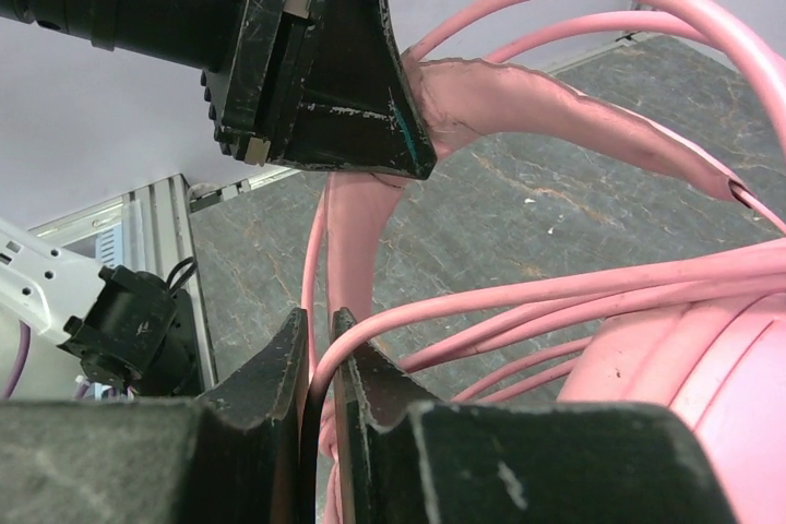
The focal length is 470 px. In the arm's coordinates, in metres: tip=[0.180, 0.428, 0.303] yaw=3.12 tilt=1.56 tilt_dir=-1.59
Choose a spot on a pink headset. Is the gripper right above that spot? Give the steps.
Pink headset: pixel (721, 302)
Where the gripper would land: (393, 507)
Offset right in the image ≈ 0.099 m
Offset up in the image ≈ -0.019 m (as if seen from straight overhead; perspective puts the point's pixel above the landing spot)
Image right, in the arm's axes = (cos(yaw), sin(yaw)) = (cos(3.12), sin(3.12)) = (-1.000, 0.022)
Image up, in the arm's axes = (-sin(yaw), cos(yaw)) = (-0.022, -1.000)
Move = offset right · image right + offset up · image up = 0.099 · (-1.000, 0.022) + (-0.019) · (-0.022, -1.000) = (-0.099, 0.021) m
Goal = tip + move = (0.180, 0.428) + (-0.099, 0.021) = (0.081, 0.449) m
Length of the move = √((-0.099)² + 0.021²) = 0.101 m
Lined up (within 0.02 m)? 0.101 ≥ 0.02, so no
